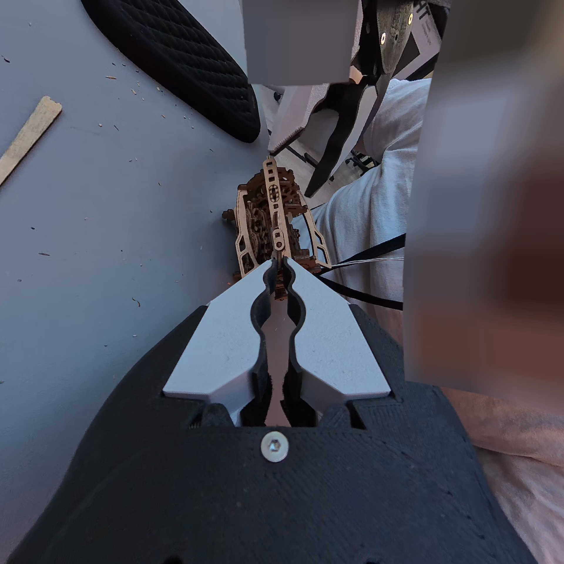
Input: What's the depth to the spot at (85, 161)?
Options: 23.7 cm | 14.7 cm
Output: 14.7 cm
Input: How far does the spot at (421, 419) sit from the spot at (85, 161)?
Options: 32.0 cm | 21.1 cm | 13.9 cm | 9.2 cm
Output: 21.1 cm
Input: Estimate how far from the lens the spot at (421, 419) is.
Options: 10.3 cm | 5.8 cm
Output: 5.8 cm
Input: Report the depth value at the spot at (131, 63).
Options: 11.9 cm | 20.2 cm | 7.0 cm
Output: 20.2 cm
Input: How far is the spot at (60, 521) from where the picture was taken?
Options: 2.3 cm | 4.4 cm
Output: 4.4 cm
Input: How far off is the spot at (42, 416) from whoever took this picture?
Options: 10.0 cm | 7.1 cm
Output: 10.0 cm
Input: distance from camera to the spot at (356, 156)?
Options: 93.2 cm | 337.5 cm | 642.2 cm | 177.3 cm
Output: 337.5 cm
